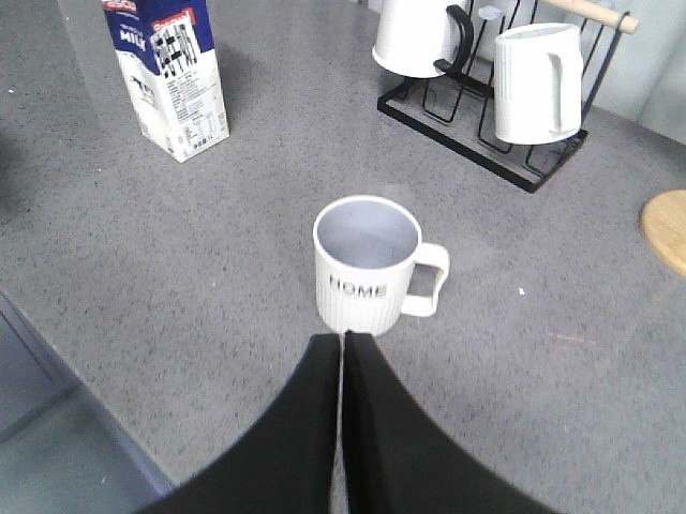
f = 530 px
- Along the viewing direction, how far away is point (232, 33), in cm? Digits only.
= 74.2
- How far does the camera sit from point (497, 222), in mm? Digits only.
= 554
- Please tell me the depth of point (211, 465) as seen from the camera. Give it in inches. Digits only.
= 2.6
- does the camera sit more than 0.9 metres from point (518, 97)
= No
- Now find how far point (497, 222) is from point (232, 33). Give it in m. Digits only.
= 0.457
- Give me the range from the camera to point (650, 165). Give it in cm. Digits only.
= 62.3
